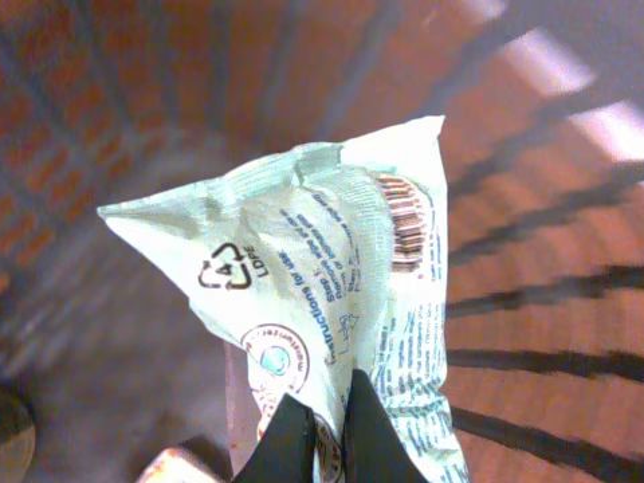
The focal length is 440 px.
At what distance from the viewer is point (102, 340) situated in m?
0.284

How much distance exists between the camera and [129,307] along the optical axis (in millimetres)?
293

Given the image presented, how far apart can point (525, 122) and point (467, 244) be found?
0.289 feet

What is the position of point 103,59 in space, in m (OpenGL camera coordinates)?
(-0.108, 0.090, -0.218)

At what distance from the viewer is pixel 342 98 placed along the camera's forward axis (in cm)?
20.8

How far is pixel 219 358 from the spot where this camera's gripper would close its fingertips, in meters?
0.219

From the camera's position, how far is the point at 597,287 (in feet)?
0.598

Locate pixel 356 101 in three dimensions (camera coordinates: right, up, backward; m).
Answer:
(0.016, 0.066, -0.204)

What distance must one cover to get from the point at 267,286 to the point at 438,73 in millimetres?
123

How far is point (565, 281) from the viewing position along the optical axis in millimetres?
195

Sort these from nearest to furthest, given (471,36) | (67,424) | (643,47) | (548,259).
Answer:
(643,47), (471,36), (548,259), (67,424)

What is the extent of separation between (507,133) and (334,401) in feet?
0.441

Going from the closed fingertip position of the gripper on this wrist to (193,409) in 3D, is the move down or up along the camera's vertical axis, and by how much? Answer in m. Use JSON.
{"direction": "down", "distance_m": 0.076}

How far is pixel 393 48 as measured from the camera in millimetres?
170

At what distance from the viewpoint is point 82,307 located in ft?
0.939

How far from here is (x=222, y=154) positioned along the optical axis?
1.048 ft

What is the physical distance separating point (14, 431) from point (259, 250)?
231 millimetres

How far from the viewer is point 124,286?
0.969 ft

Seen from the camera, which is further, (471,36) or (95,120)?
(95,120)

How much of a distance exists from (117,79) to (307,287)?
20.7 centimetres

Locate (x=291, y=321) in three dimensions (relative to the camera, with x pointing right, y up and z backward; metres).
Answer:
(-0.006, -0.015, -0.082)

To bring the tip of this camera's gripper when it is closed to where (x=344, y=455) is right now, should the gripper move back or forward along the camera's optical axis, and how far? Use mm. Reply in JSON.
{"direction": "back", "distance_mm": 32}

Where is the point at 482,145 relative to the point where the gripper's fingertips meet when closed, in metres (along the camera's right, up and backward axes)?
(0.065, 0.074, -0.084)

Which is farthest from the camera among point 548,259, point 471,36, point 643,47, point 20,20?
point 548,259

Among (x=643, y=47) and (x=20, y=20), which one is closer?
(x=643, y=47)

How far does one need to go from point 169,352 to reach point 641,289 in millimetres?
265
